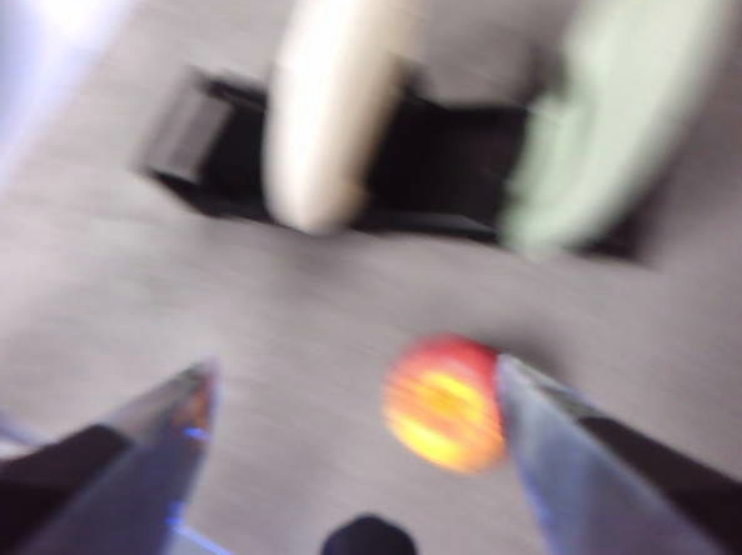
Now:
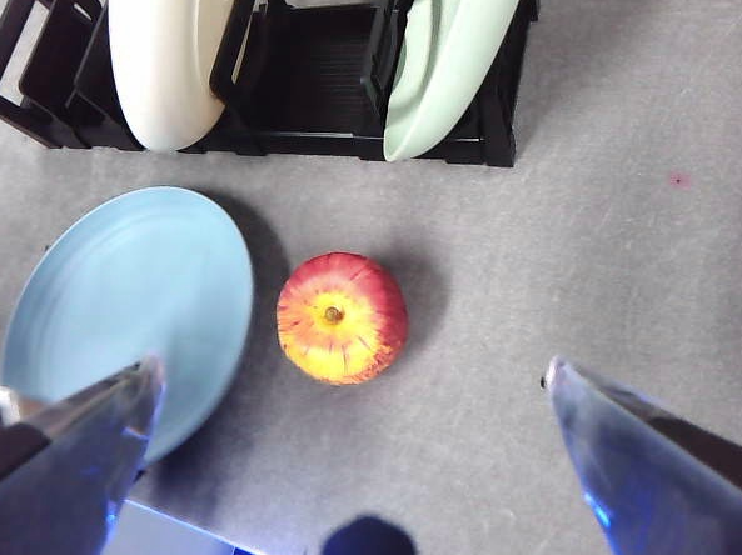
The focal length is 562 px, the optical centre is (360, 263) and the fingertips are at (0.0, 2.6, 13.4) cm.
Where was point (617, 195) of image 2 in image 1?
out of view
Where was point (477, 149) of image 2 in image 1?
[618, 246]
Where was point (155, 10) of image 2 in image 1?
[324, 120]
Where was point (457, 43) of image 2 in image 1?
[613, 151]
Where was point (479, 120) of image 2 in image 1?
[622, 221]
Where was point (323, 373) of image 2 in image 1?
[431, 453]
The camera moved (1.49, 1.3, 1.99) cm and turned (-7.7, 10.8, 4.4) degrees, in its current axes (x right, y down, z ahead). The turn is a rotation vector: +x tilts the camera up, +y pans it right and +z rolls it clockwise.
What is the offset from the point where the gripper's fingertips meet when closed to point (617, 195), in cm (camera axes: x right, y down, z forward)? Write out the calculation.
Match in image 1: out of view, so can't triangulate
Depth ≈ 31.9 cm
Right of the camera = (x - centre x) × depth / focal length = (617 - 360) × 31.9 / 562 = 14.6 cm
Down from the camera = (y - centre y) × depth / focal length = (195 - 263) × 31.9 / 562 = -3.9 cm
Offset = (right, down, depth) - fingertips = (14.6, -3.9, 31.9) - (0.0, 2.6, 13.4) = (14.6, -6.5, 18.5) cm
Between the fingers? no
